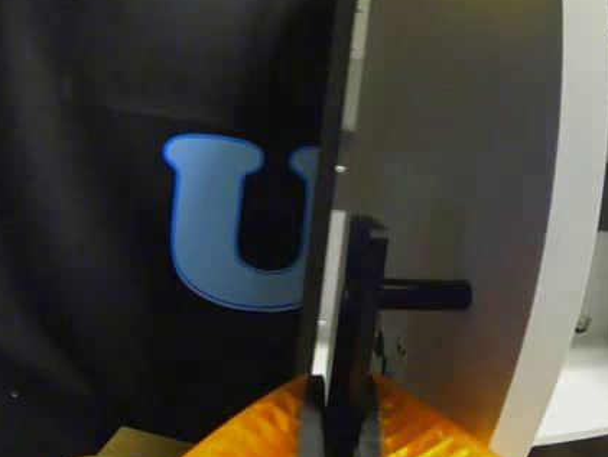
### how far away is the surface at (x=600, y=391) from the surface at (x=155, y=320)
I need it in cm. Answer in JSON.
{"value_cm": 26.8}

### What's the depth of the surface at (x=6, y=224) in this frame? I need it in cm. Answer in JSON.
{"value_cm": 27.8}

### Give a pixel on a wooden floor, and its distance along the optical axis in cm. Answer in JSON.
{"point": null, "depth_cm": null}

